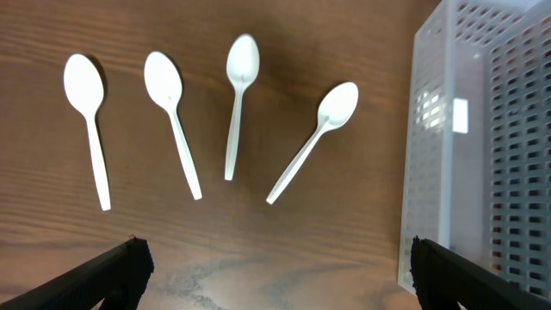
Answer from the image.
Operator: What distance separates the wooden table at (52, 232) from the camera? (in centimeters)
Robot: The camera is 27.9 centimeters from the wooden table at (52, 232).
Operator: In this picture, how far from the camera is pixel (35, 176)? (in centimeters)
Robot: I'd estimate 28.7 centimeters.
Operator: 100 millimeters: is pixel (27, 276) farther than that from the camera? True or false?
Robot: true
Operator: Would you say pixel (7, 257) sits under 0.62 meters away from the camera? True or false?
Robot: true
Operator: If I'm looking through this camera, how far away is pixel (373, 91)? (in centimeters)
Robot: Estimated at 34.9 centimeters.
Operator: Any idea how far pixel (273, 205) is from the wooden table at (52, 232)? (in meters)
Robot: Estimated: 0.226 meters.
